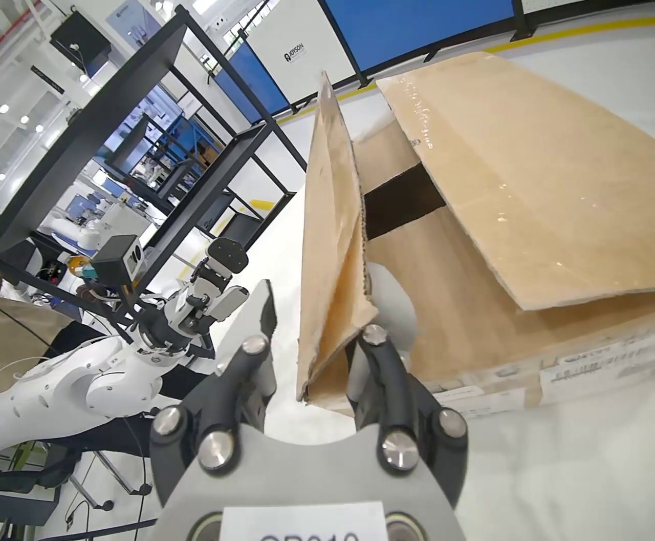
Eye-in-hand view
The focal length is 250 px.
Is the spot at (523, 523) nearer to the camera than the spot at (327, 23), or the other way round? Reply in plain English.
The spot at (523, 523) is nearer the lens.
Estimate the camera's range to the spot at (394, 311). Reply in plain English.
Depth: 10.2 cm.
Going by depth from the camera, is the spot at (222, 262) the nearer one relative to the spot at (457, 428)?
No
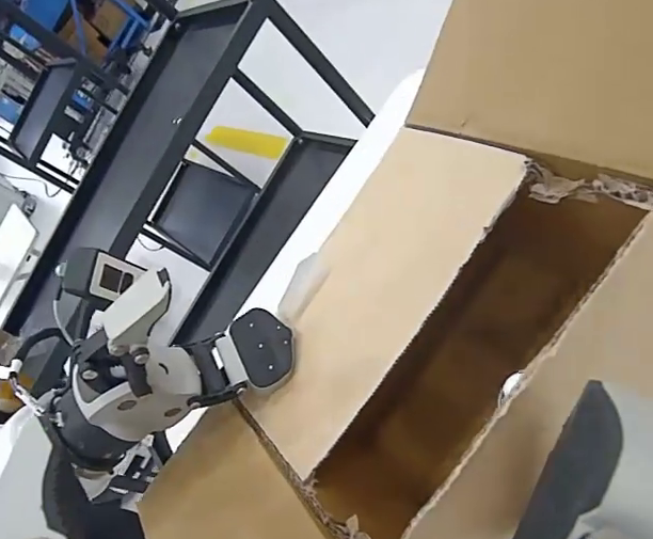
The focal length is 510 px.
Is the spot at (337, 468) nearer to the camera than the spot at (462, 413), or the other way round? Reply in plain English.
The spot at (337, 468) is nearer the lens.
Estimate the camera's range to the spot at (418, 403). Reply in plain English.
Depth: 43.3 cm.
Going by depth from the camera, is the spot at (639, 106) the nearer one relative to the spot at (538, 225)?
Yes
